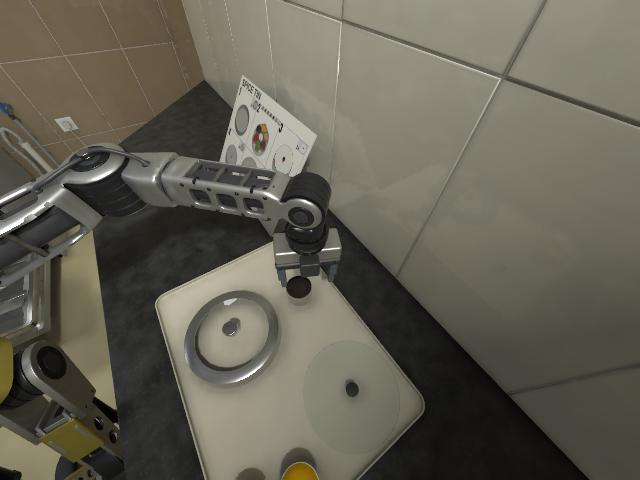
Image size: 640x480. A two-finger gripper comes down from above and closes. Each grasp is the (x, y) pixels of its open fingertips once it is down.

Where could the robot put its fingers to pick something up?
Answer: [[343, 381], [359, 400]]

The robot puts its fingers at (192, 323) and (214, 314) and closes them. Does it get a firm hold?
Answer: No

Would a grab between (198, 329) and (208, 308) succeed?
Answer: No

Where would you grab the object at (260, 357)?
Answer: [[187, 376], [208, 358]]

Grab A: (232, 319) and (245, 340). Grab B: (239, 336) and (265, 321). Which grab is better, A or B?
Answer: A

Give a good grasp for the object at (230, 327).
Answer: [[223, 341], [243, 324]]

